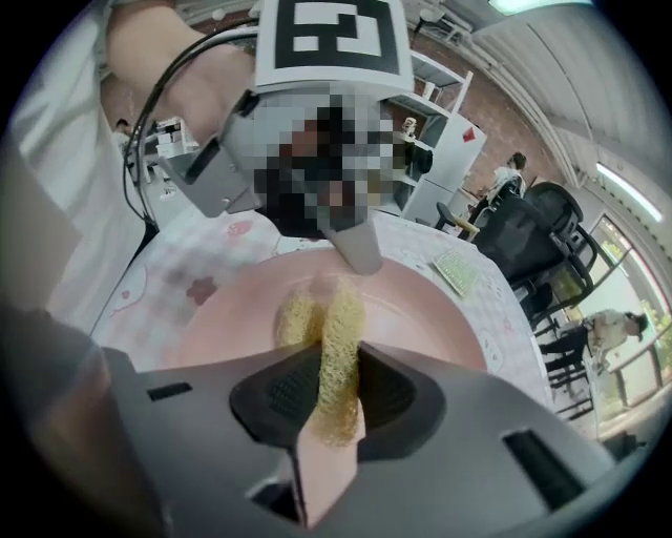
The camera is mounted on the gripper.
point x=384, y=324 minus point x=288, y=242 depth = -7 cm
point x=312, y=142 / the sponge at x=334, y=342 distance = 11 cm
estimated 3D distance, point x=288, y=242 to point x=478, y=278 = 40 cm
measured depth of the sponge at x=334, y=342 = 9 cm
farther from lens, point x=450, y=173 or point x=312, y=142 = Point x=450, y=173
